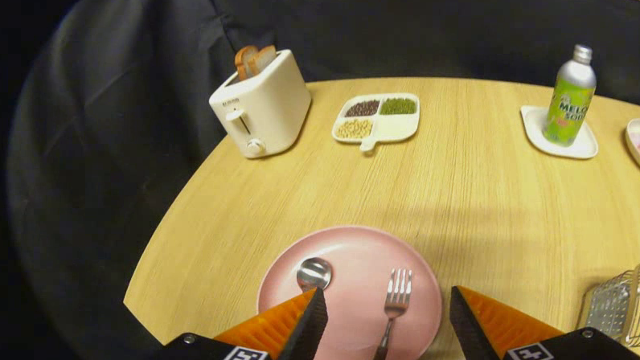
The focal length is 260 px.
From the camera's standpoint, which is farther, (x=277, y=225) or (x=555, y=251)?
(x=277, y=225)

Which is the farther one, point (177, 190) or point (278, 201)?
point (177, 190)

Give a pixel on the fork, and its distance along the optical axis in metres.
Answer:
(385,333), 0.226 metres

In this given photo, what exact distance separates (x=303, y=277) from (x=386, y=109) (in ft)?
1.290

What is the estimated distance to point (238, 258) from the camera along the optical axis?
37.4 centimetres

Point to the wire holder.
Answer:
(634,300)

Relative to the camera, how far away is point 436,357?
0.199 metres

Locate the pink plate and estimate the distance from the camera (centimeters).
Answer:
[350,264], 30.0 centimeters

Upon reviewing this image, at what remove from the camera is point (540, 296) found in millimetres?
185

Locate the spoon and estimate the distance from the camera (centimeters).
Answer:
(313, 272), 30.0 centimeters

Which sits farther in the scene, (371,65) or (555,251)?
(371,65)

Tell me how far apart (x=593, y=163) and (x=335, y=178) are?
0.442 metres

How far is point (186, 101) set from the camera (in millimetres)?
801

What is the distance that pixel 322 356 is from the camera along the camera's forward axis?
0.743 feet

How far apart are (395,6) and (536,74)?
1.340 feet

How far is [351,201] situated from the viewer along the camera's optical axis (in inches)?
15.02

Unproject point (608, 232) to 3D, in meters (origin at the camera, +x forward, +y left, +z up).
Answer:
(0.177, -0.365, -0.080)

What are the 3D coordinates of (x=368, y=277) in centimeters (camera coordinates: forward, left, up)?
(28.1, -5.1, -12.9)

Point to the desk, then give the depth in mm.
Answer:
(470, 161), 356 mm

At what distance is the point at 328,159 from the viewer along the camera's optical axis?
464 mm

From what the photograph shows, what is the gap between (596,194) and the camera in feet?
0.713

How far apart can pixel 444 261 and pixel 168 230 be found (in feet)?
1.706
